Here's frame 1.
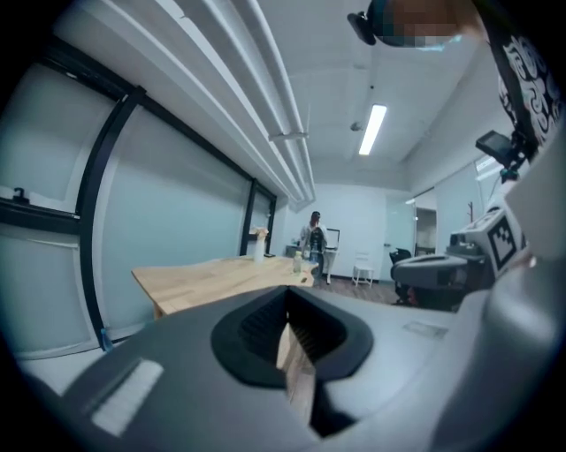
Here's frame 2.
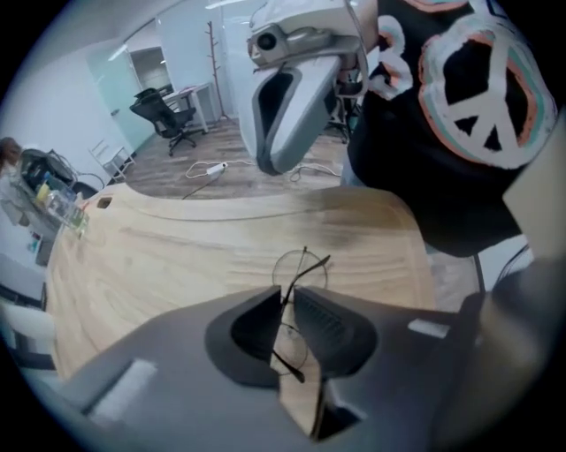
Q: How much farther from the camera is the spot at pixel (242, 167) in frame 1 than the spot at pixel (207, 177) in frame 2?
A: 35cm
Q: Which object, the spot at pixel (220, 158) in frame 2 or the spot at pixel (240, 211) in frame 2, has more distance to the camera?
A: The spot at pixel (220, 158) in frame 2
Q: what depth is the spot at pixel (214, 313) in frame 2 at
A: 6cm
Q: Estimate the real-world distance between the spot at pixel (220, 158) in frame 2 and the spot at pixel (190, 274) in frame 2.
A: 175cm
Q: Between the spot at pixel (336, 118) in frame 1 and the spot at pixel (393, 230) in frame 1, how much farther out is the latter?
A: 79cm
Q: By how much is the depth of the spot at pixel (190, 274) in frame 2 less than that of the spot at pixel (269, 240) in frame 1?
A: 275cm
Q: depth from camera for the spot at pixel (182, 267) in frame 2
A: 12cm
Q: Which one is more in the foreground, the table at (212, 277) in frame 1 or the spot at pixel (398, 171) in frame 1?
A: The table at (212, 277) in frame 1
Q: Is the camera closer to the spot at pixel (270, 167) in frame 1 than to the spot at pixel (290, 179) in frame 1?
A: Yep
